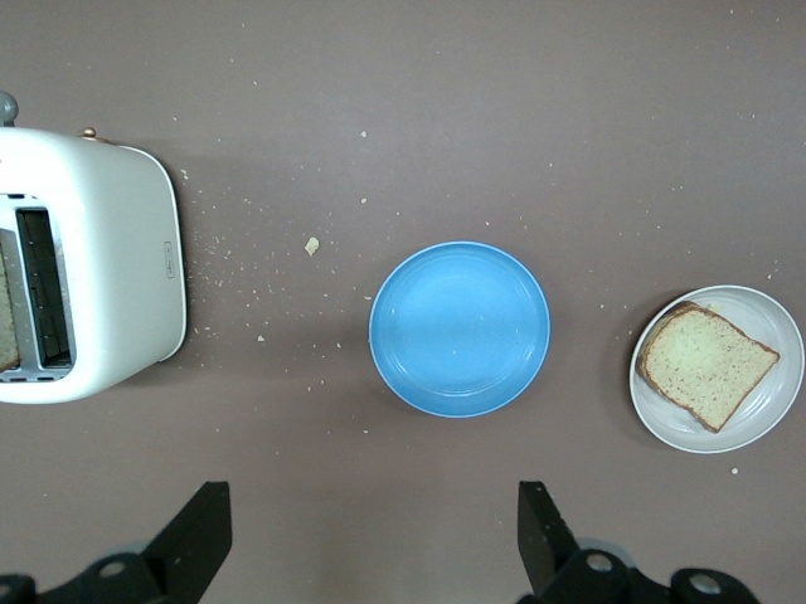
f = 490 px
(1) Relative to the gripper, which way, left or right in the camera view, is the toaster's sideways misalignment?
Solution: Left
(2) If the camera pans left, will the toaster drift toward the middle of the frame?
Solution: Yes
